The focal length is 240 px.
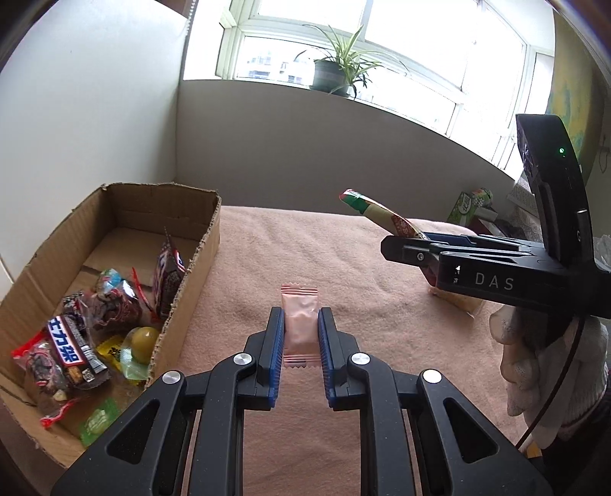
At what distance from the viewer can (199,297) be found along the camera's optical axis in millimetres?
201

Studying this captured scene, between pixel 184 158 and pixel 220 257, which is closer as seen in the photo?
pixel 220 257

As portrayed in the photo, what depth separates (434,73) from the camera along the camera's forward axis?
3.471 feet

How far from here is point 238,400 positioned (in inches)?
2.57

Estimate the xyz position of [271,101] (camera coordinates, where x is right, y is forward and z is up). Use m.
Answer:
(-0.084, 0.564, 0.432)

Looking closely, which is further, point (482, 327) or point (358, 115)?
point (358, 115)

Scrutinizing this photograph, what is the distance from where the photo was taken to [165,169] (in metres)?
0.566

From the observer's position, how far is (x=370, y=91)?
120.1 cm

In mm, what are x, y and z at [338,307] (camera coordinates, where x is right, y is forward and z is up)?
(37, 227, -54)

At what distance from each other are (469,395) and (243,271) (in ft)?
0.914

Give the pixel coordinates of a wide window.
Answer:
(401, 50)

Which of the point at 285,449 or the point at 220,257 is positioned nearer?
the point at 285,449

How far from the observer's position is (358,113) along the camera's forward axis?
0.611 meters

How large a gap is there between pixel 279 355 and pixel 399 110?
5.622ft

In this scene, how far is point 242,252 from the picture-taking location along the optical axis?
0.258 metres

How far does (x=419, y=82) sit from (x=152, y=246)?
1.731 metres

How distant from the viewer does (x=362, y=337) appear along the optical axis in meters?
0.207

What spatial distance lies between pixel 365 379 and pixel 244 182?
2.385ft
